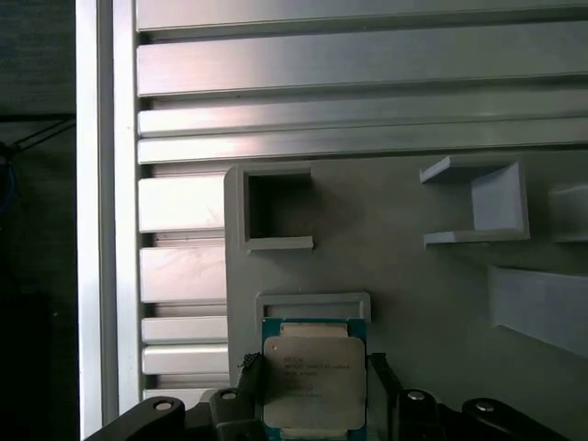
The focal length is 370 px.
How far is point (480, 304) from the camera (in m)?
0.19
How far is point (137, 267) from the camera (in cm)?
20.8
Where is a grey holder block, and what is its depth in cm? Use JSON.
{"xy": [497, 181], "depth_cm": 17.1}
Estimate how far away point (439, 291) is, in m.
0.19
